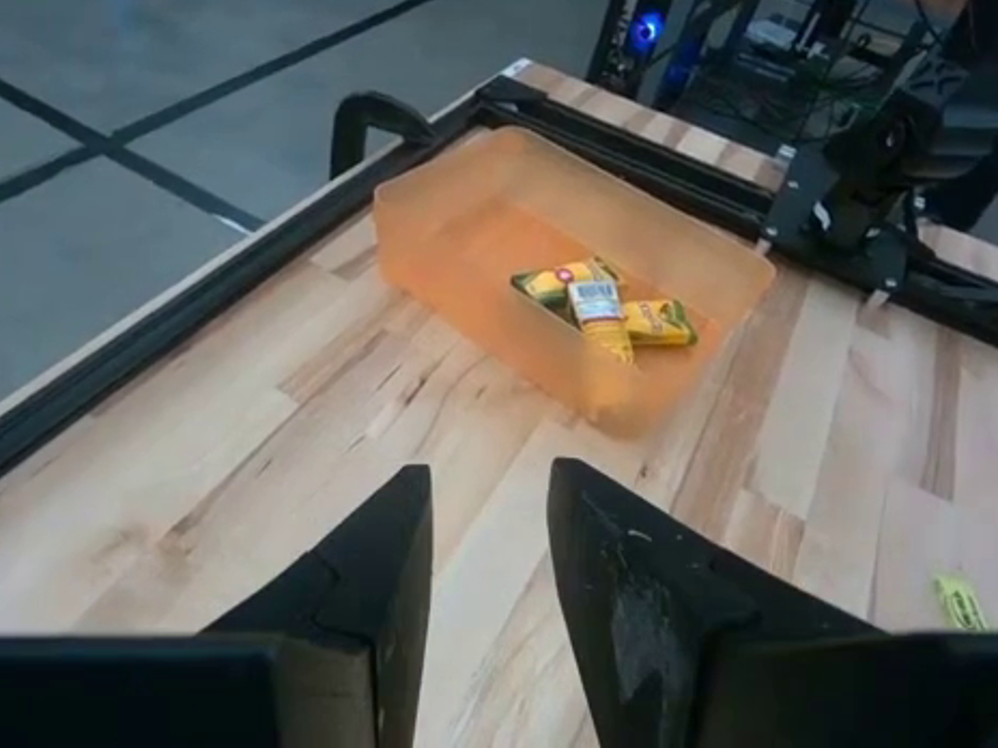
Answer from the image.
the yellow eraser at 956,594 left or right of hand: right
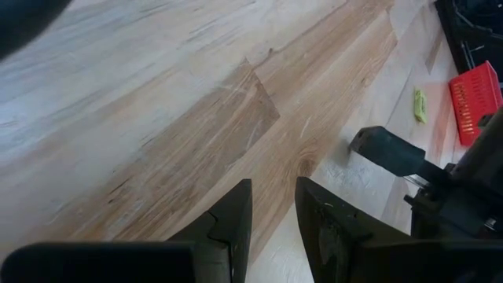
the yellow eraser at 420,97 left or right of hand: right
